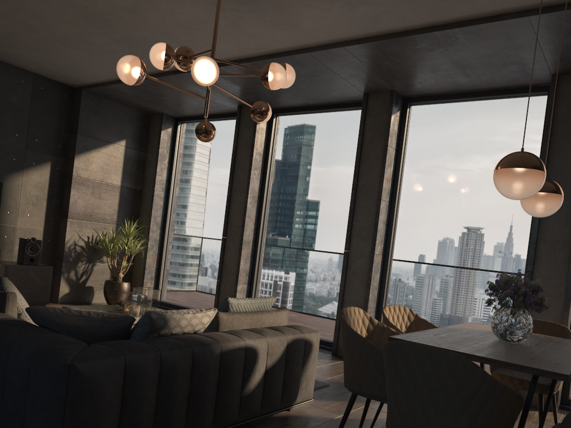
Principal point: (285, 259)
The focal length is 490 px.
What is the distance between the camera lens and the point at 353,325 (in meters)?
2.93

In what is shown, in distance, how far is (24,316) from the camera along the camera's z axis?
3.07 meters

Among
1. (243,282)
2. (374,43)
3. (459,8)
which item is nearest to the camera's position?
(459,8)

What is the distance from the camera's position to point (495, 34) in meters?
3.87

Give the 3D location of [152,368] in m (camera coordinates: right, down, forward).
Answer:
(-0.62, 0.51, 2.31)

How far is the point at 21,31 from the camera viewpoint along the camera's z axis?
5.12m

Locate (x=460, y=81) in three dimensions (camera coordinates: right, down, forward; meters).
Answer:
(1.74, -1.77, 4.90)

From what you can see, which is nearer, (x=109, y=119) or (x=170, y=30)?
(x=170, y=30)

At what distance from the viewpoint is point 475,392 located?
1772mm

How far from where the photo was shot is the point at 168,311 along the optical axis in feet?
8.80

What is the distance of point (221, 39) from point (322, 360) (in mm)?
3398

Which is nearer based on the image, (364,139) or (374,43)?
(374,43)

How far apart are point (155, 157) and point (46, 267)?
2.40 meters

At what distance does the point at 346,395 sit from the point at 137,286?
15.6 ft

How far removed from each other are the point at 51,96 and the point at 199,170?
7.25ft

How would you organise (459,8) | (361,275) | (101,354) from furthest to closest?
(361,275), (459,8), (101,354)

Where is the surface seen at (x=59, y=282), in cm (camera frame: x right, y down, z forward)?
(-318, 33, 692)

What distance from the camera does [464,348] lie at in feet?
7.55

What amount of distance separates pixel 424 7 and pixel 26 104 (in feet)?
17.2

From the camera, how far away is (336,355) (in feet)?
18.5

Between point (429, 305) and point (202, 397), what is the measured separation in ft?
11.1

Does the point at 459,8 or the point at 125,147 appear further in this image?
the point at 125,147

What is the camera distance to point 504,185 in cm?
240
